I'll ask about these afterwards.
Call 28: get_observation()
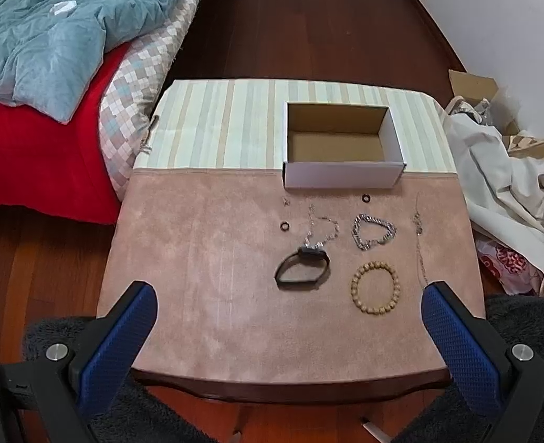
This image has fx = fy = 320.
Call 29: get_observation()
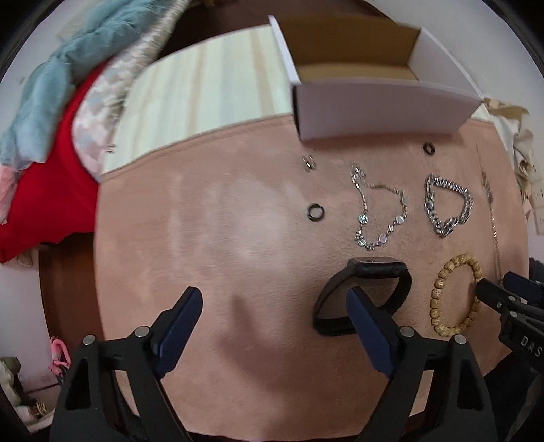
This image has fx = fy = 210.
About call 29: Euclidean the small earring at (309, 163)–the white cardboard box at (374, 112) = 70 millimeters
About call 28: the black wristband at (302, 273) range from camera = 445 millimeters
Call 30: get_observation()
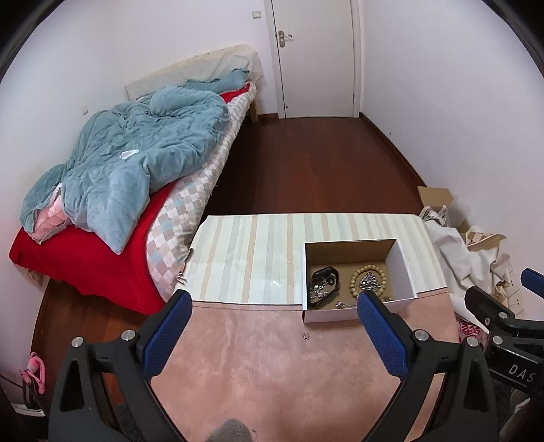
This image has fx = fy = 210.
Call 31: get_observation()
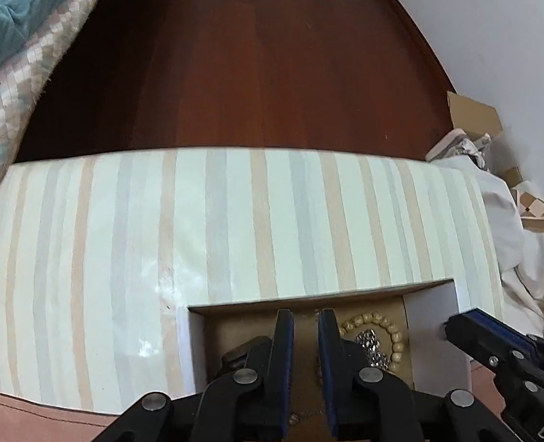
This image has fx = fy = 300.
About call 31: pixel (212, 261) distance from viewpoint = 229 millimeters
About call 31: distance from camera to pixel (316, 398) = 199 millimeters
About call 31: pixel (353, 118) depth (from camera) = 881 millimeters
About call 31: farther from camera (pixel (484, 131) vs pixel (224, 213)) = pixel (484, 131)
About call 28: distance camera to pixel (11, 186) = 651 millimeters
